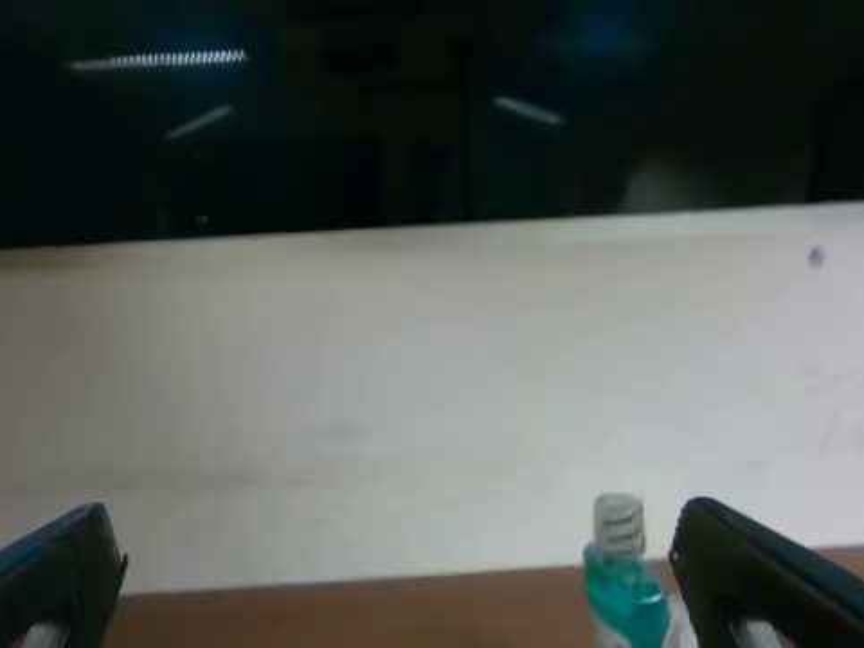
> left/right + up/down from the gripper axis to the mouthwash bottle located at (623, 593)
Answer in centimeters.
14.2 right and 24.5 down
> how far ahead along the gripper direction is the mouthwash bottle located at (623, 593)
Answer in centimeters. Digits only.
18.8
